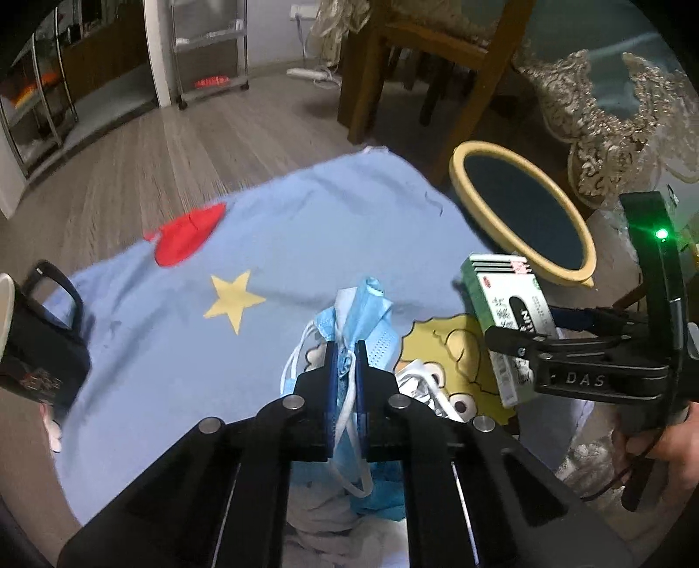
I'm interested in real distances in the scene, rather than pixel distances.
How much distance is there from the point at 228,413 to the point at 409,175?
313 millimetres

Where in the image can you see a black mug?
(39, 345)

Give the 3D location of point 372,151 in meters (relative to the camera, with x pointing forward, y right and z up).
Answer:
(0.334, 0.036, 0.184)

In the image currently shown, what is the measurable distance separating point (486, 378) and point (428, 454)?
7.18 inches

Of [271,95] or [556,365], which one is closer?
[556,365]

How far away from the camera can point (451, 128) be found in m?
0.93

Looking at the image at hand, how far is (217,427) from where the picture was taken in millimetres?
61

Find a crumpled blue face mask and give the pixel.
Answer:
(363, 323)

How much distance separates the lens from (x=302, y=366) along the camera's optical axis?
19.1 centimetres

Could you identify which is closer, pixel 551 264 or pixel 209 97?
pixel 551 264

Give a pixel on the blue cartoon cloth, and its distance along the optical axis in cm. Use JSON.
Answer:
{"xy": [175, 341], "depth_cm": 18.0}

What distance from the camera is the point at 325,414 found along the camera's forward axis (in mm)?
74

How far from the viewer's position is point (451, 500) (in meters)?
0.04

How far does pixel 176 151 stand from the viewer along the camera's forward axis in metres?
0.67

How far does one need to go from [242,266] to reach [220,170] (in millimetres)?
571

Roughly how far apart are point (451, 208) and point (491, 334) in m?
0.17

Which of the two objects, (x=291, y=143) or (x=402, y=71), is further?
(x=402, y=71)

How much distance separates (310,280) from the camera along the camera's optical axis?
0.725ft

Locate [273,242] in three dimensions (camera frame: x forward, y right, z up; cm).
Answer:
(23.6, -6.6, 4.0)

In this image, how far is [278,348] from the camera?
0.639 feet
